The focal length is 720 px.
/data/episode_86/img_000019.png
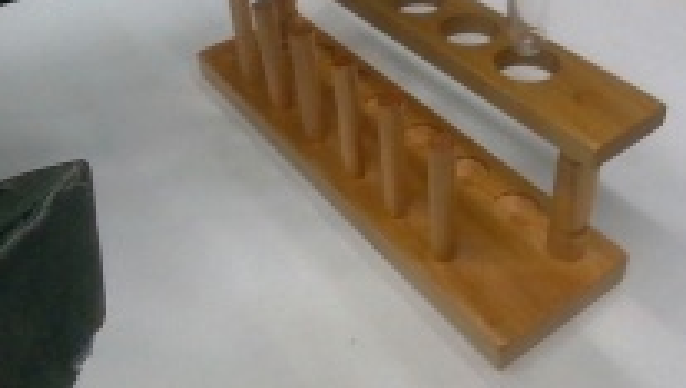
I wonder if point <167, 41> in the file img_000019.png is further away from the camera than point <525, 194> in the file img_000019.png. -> yes
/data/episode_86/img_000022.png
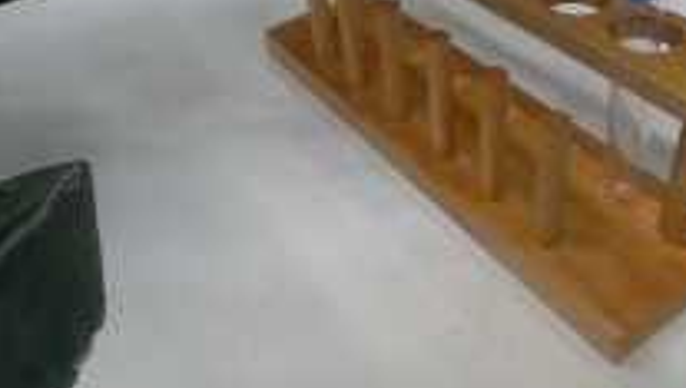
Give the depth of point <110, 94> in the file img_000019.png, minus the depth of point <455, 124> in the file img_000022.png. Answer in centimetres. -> 9.2 cm
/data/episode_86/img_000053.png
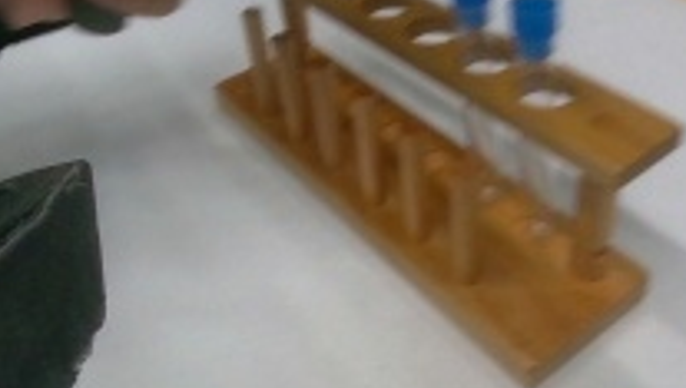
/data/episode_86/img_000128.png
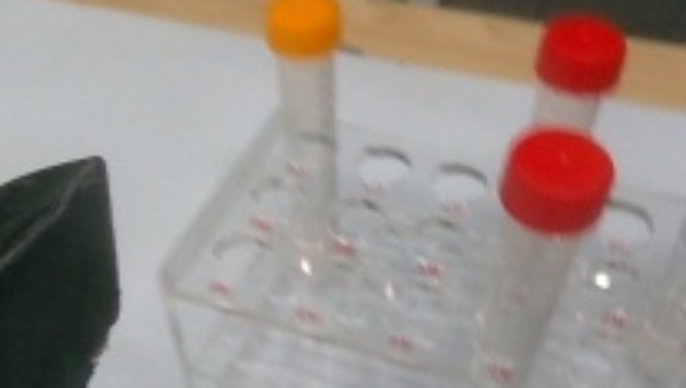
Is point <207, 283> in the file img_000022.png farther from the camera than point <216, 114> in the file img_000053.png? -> no
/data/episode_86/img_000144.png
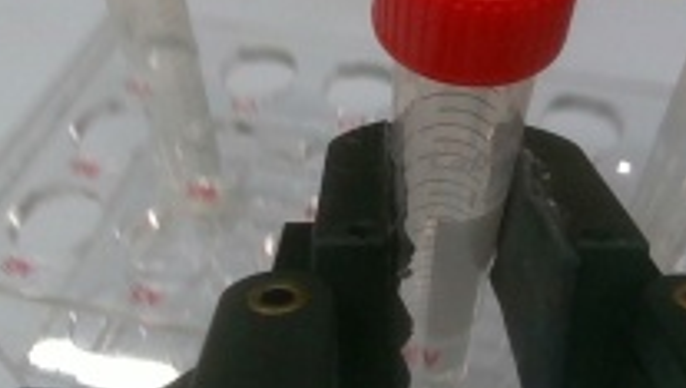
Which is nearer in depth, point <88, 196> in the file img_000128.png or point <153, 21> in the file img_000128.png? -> point <88, 196> in the file img_000128.png
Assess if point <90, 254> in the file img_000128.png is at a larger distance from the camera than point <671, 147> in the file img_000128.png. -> no
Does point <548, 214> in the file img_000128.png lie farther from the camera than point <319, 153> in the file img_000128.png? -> no
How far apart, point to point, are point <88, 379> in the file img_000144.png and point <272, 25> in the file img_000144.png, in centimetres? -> 15.4 cm
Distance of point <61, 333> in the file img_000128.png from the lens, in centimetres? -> 7.7 cm
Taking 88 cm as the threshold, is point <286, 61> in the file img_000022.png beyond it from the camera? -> no
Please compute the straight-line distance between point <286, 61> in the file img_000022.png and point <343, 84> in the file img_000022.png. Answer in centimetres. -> 4.5 cm
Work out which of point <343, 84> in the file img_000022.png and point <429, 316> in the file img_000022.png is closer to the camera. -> point <429, 316> in the file img_000022.png
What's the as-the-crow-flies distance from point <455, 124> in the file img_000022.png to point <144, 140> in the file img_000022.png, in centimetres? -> 15.0 cm
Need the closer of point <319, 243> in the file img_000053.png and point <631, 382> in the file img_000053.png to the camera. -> point <631, 382> in the file img_000053.png
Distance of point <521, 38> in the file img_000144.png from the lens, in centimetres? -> 6.3 cm
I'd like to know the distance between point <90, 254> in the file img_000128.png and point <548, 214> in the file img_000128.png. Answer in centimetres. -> 8.4 cm
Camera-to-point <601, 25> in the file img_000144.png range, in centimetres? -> 28.0 cm
